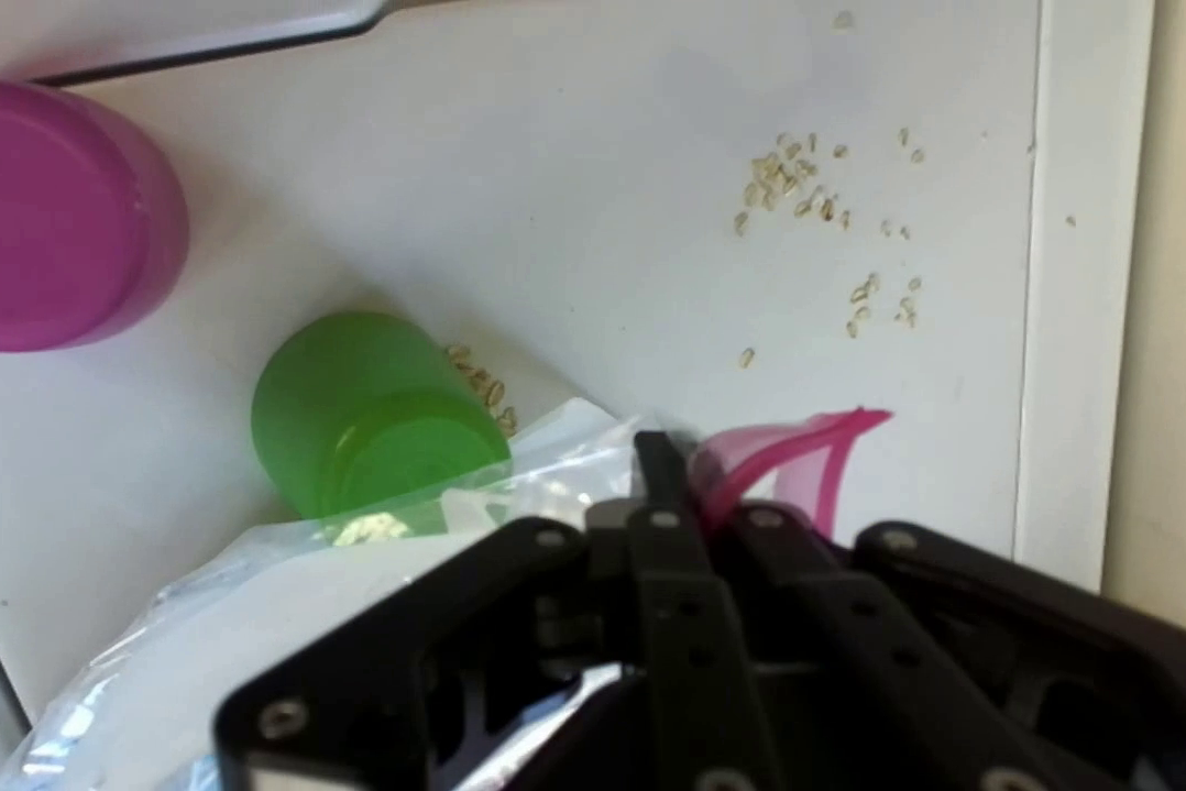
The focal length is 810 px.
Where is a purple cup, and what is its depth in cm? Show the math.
Position in the image: (7, 215)
Edge pixels: (11, 80), (11, 352)
Size in the image = 352 - 80 = 272 px
True size ≈ 5.7 cm
Distance from the camera = focal length · true size / size in the image = 810 · 5.7 / 272 = 17.0 cm
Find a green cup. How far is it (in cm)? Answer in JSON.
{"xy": [347, 402], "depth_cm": 21.2}
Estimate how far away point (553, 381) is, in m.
0.325
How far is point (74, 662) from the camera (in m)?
0.282
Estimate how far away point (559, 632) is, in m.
0.121
